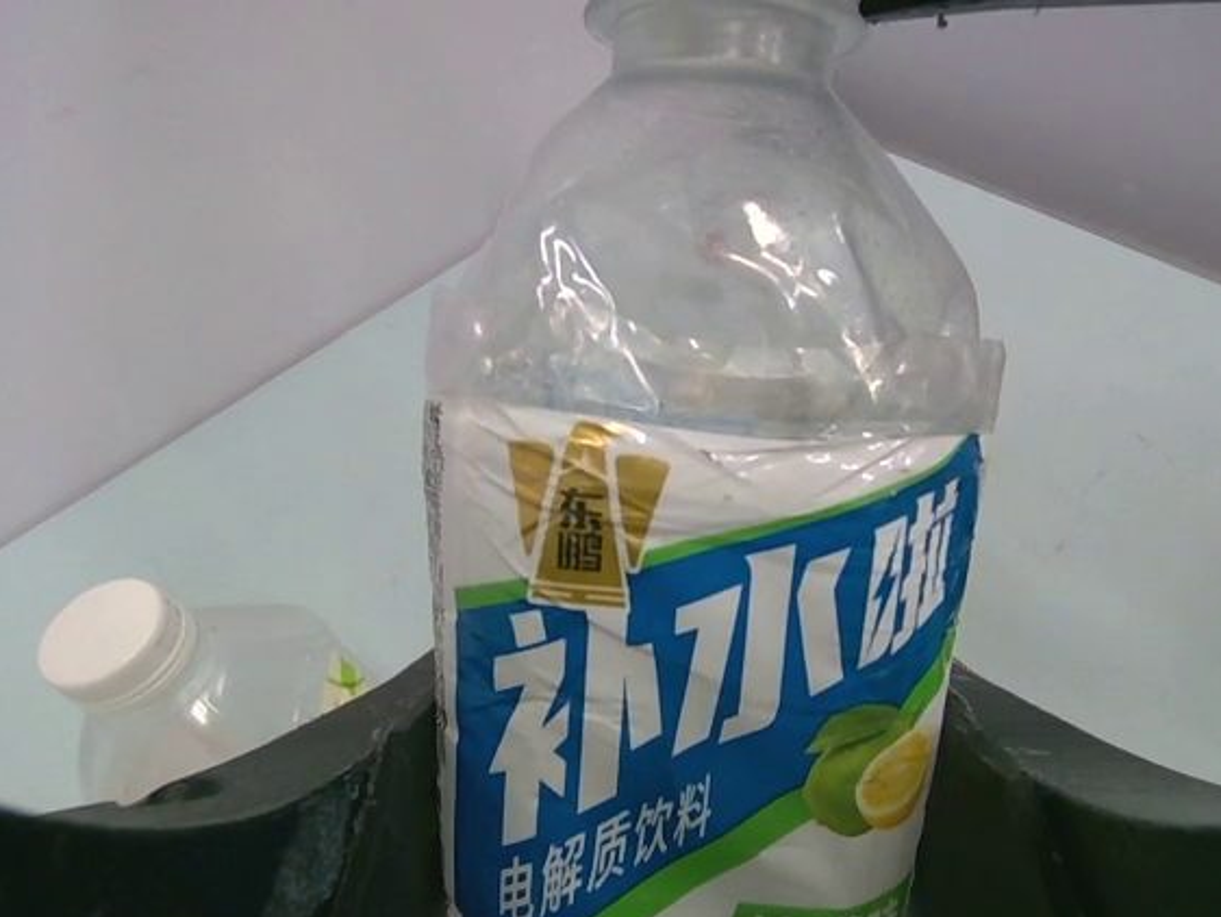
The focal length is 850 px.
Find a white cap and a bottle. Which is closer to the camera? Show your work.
White cap: at (120, 642), depth ≈ 25.4 cm
Bottle: at (715, 379), depth ≈ 8.4 cm
Depths: 8.4 < 25.4
Closer to the camera: bottle
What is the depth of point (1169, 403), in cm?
54.4
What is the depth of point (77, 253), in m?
0.538
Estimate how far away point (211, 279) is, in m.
0.601
